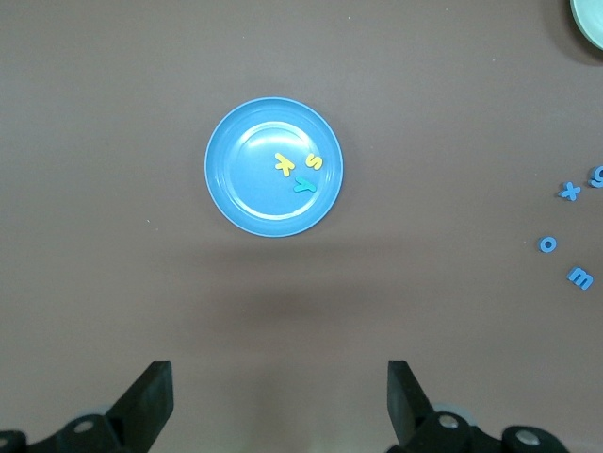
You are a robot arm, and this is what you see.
Input: Tell me the distance between pixel 464,278 and pixel 491,50. I need it in centimetres. Number only.
Output: 34.0
Input: How far would I have to move to get from pixel 113,198 to pixel 138,312 in a straight line? I need it in centimetres. Number only.
Output: 18.5
Input: State how much farther from the camera pixel 31,434 is than pixel 518,92. I need it in centimetres. Number only.
Output: 9.5
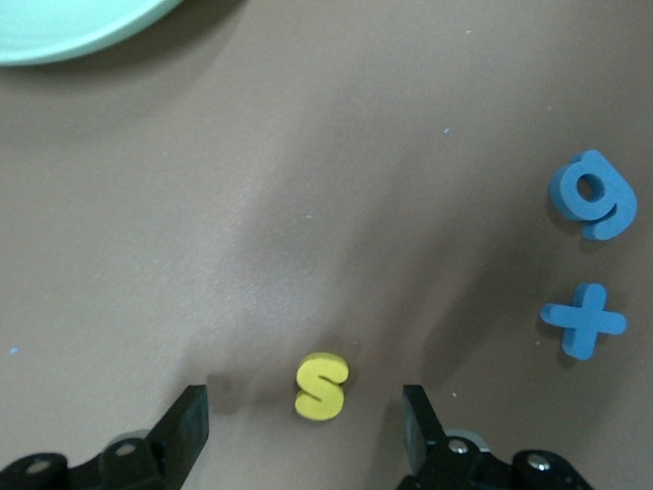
Input: Tell me the distance between pixel 519,348 and pixel 406,317. I need it in centimetres. Number only.
Output: 4.8
Input: How far would I have to move to get from pixel 618,201 to pixel 622,81 in a straight line? I need it in centimetres. Number only.
Output: 5.0
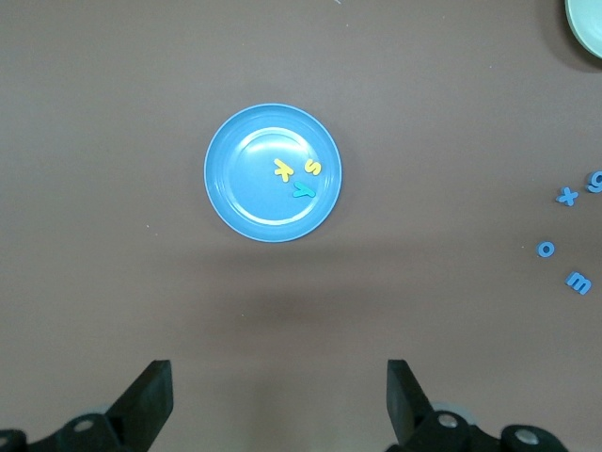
Input: Tell me the distance between pixel 317,205 and pixel 340,392. I need it in centimetres. Number only.
Output: 31.8
Input: How far would I have to move to get from pixel 275,422 to pixel 344,251 in a straight line? I need it in centimetres. Number only.
Output: 31.8
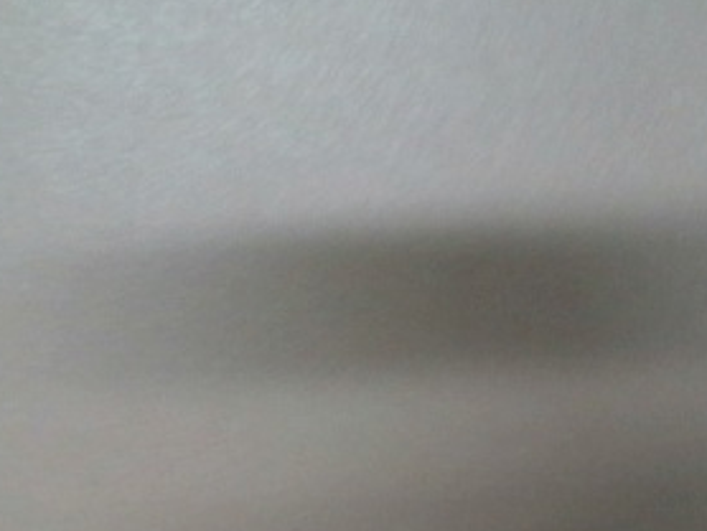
Input: Tell me the distance between pixel 359,120 and pixel 611,341. I need it in centimetres. Number only.
Output: 6.7
Input: How far would I have to move to get from pixel 540,341 to pixel 405,252 in a straight line? I need it in centimetres. Number only.
Output: 3.3
